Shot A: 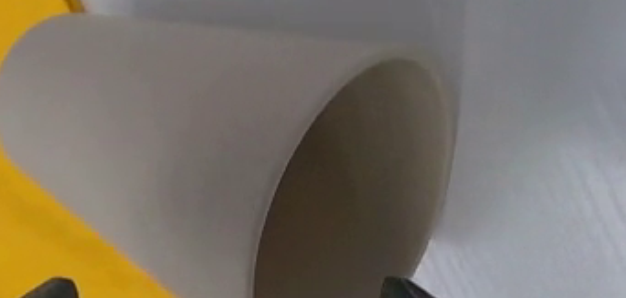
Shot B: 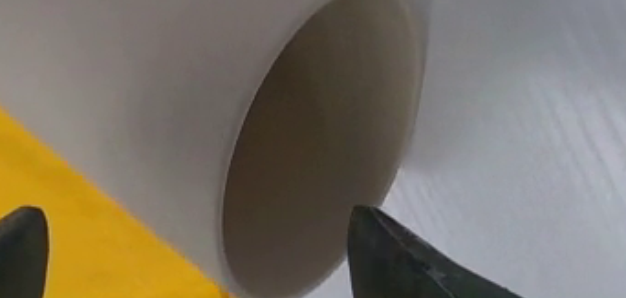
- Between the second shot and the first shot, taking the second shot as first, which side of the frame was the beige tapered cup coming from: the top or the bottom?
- the top
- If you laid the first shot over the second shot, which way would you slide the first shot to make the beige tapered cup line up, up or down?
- up
